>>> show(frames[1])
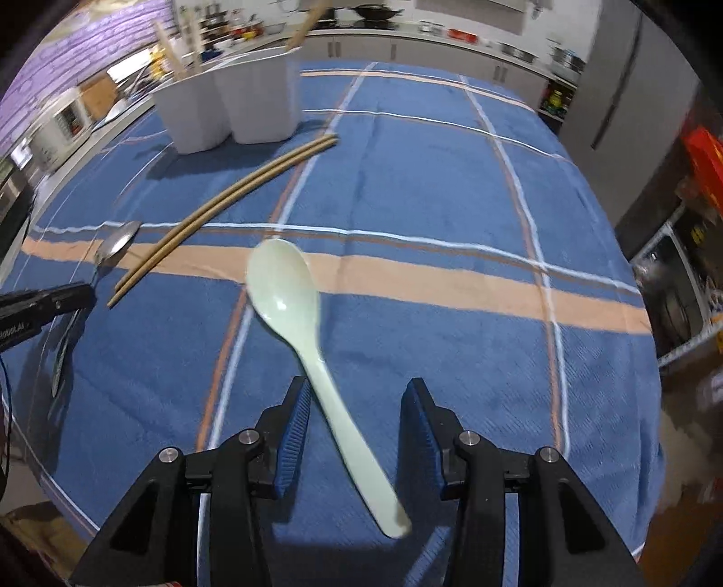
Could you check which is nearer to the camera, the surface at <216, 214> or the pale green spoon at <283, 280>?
the pale green spoon at <283, 280>
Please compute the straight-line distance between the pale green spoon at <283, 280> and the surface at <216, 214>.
9.6 centimeters
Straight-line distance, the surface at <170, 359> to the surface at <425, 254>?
16.6 centimeters
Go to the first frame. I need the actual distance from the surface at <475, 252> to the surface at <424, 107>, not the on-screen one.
25.2 centimeters
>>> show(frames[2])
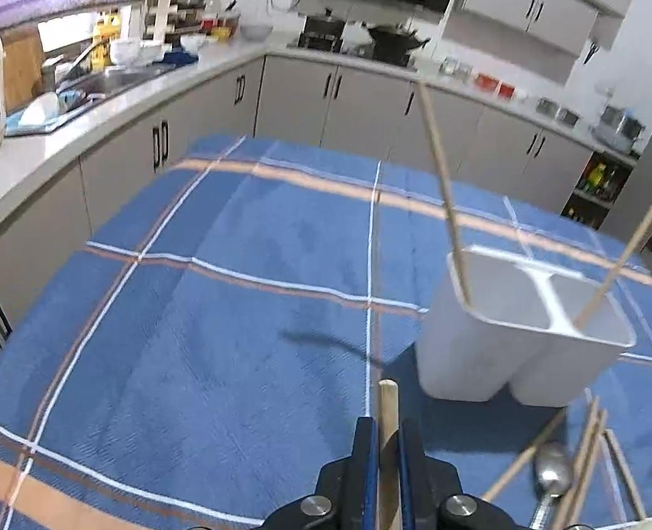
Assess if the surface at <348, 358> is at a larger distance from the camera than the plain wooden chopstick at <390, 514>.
yes
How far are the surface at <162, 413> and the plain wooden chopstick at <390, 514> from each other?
18.2 centimeters
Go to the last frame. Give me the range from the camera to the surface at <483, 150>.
204.8 centimeters
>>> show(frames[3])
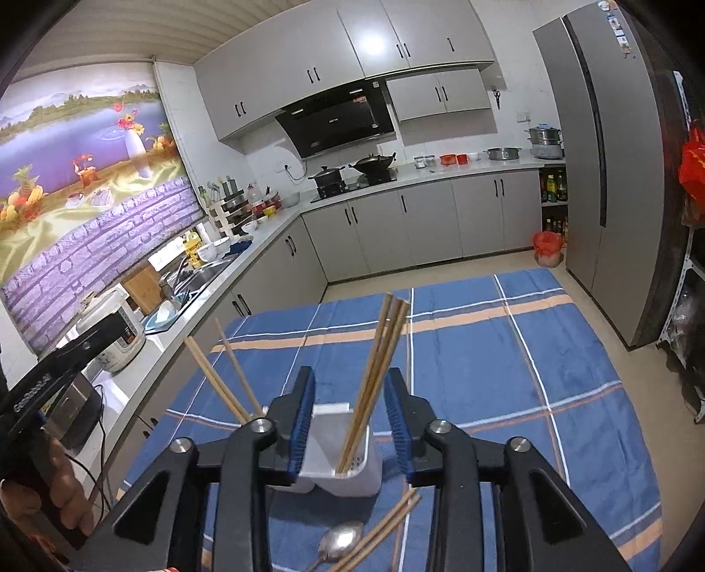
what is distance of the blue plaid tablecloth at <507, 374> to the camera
32.6 centimeters
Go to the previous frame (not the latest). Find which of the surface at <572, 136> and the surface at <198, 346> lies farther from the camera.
the surface at <572, 136>
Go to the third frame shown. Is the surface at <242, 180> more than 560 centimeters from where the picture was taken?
no
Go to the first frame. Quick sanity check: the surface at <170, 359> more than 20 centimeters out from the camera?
no
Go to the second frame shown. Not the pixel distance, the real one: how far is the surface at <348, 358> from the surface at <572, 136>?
229.4 centimeters
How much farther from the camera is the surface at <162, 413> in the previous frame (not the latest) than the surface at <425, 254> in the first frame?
6.1 centimeters
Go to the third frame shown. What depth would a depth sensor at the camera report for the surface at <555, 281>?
43.3 centimeters
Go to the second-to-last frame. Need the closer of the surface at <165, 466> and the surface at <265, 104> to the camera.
the surface at <165, 466>
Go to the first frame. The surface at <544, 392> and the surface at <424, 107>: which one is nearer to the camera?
the surface at <544, 392>
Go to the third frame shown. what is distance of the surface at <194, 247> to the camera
157.8 centimeters
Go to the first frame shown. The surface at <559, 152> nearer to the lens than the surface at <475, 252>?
no
